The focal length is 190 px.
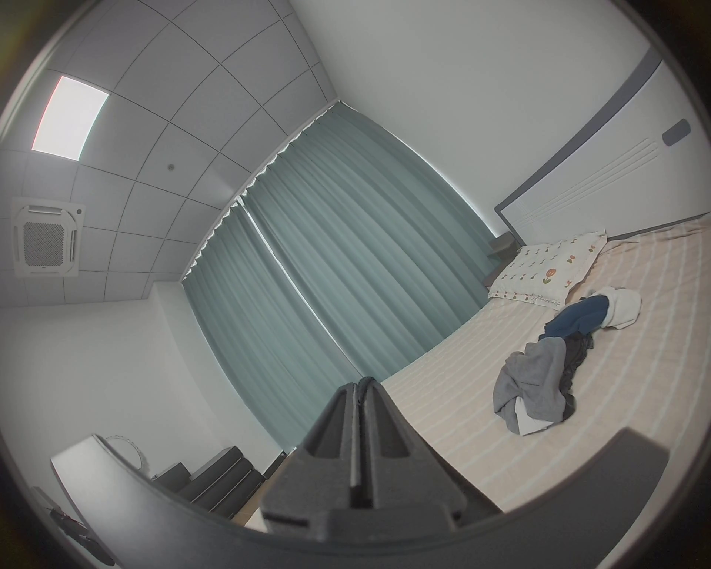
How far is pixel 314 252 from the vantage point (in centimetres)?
177.5

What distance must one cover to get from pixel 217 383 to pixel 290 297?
1.572 metres

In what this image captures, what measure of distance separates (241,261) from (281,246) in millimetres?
584

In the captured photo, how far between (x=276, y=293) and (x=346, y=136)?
1796 millimetres

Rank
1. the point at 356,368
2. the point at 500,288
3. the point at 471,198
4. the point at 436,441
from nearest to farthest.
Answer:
the point at 436,441 < the point at 500,288 < the point at 471,198 < the point at 356,368

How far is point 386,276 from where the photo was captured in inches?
63.73

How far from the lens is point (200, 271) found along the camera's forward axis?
2.211 meters

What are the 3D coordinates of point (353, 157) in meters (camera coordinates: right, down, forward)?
(-0.015, -1.254, 1.679)

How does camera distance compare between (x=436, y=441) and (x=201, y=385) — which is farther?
(x=201, y=385)

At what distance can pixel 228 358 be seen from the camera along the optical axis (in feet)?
6.850

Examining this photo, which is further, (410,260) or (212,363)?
(212,363)

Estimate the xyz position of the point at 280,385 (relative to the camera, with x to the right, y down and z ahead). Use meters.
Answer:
(-0.815, 1.114, 1.895)

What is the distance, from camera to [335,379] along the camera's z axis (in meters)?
1.734

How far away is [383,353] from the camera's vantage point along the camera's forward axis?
163.1 centimetres

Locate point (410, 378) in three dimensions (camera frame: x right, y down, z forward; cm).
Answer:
(33.4, 56.1, 106.5)

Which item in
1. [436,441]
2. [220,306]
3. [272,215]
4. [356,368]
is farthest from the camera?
[220,306]

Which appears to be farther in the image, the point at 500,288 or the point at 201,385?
the point at 201,385

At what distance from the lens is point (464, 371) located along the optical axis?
726 mm

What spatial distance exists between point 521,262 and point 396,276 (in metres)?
0.942

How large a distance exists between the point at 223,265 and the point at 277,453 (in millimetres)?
2503

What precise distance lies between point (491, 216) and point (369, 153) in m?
1.247

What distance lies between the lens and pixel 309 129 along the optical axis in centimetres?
179.2

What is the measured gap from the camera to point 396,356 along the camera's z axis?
5.265ft
